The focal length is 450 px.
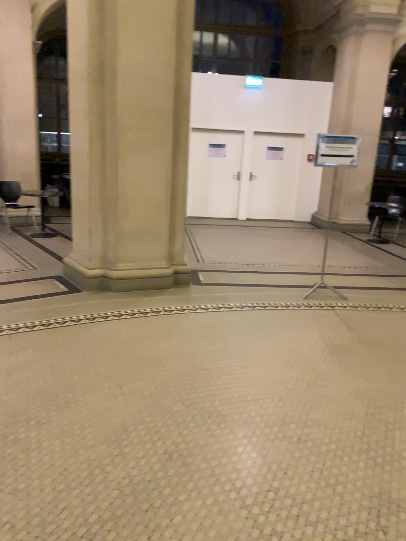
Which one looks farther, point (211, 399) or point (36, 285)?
point (36, 285)

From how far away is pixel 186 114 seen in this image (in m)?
4.83

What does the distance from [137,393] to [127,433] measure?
415 mm

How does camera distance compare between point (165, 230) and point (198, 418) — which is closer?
point (198, 418)

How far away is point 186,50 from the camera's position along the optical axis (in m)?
4.55

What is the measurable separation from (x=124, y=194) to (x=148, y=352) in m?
1.96

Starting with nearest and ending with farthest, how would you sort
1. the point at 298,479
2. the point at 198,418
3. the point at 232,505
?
the point at 232,505, the point at 298,479, the point at 198,418

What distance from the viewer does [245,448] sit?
235cm

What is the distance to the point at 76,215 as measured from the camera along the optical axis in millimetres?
4785

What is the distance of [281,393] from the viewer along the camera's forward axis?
115 inches

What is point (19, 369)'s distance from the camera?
3.02 meters

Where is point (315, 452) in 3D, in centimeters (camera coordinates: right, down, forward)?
(59, 99, 234)

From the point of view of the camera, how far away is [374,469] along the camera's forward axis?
224cm

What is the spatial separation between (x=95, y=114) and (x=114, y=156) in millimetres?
454

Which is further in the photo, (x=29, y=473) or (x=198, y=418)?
(x=198, y=418)

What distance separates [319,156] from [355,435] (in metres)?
3.12

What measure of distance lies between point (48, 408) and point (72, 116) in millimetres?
3069

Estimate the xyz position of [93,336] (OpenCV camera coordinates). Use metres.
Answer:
(-0.89, 0.58, 3.63)

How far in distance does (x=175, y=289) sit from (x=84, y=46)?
2586mm

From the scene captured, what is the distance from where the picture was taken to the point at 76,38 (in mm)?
4281

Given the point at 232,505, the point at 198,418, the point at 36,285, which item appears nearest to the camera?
the point at 232,505

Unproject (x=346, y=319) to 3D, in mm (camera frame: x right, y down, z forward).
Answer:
(1409, 532, 4352)

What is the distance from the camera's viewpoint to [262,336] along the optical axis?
3.82m
